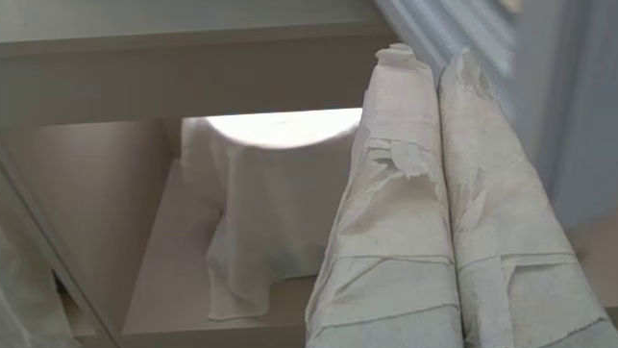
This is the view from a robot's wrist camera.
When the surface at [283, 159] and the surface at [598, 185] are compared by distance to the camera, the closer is the surface at [598, 185].
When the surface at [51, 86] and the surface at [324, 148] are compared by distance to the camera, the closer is the surface at [51, 86].
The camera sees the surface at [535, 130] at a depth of twenty-eight centimetres.
